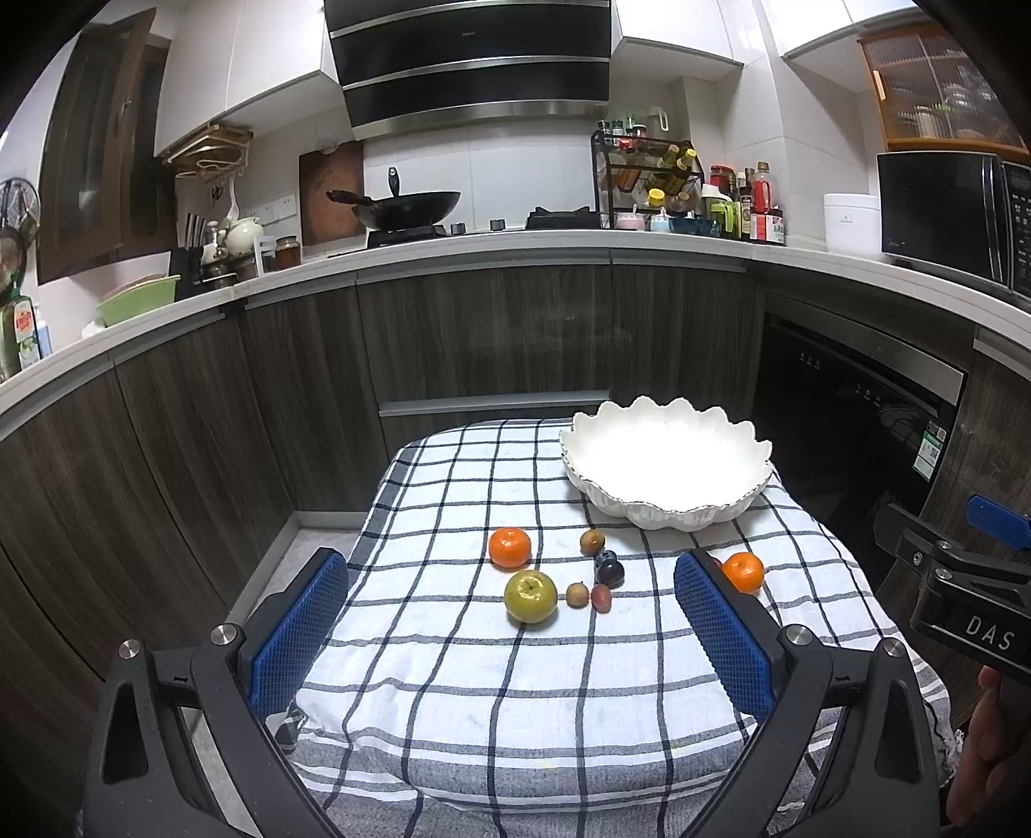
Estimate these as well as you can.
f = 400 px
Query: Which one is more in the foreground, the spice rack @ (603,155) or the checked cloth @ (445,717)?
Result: The checked cloth.
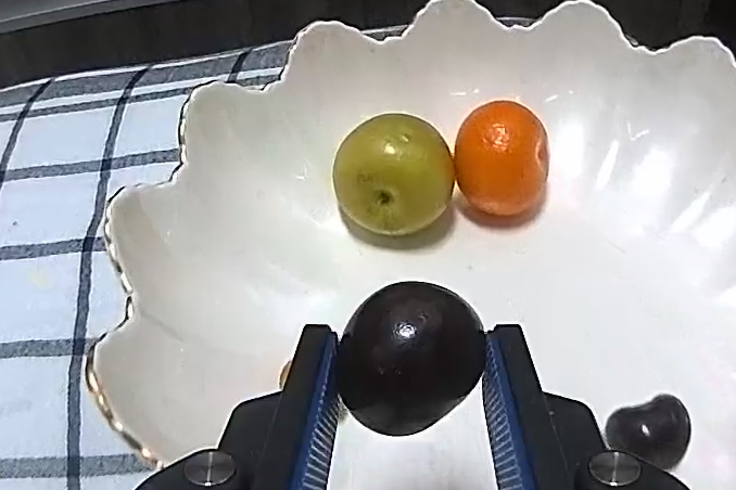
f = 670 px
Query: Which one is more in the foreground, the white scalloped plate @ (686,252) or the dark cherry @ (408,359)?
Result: The dark cherry.
